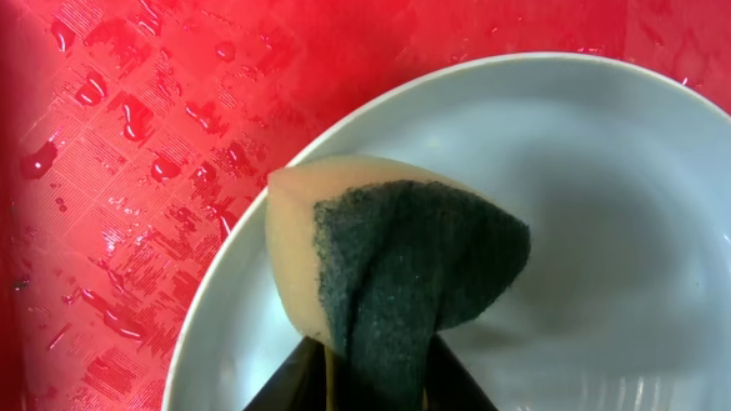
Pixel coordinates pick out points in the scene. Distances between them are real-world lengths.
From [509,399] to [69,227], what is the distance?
0.426ft

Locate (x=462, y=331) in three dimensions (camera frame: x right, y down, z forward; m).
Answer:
(0.028, 0.037, 0.116)

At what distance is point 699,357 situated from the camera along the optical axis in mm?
128

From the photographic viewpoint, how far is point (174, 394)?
0.097m

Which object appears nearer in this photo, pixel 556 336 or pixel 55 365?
pixel 55 365

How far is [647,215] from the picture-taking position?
0.123 meters

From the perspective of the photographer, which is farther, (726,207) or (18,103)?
(726,207)

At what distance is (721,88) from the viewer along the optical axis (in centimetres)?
12.8

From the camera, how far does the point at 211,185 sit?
104mm

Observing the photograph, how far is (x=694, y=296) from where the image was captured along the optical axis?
0.127 m

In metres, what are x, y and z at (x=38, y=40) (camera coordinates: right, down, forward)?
(-0.076, -0.038, 0.095)

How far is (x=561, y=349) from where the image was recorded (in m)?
0.123

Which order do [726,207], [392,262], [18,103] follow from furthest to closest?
1. [726,207]
2. [18,103]
3. [392,262]

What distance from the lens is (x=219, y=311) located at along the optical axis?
100mm

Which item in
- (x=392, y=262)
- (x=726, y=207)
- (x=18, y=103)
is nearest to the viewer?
(x=392, y=262)

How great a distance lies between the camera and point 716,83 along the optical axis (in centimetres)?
12.8

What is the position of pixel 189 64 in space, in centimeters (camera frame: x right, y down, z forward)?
(-4.3, -3.5, 10.1)

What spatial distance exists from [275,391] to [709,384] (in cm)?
14.4

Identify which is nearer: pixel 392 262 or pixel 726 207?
pixel 392 262

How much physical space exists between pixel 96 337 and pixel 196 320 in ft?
0.092

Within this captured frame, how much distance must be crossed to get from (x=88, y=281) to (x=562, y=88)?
0.132 metres

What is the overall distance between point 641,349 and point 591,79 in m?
0.088

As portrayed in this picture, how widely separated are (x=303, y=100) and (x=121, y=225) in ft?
0.180
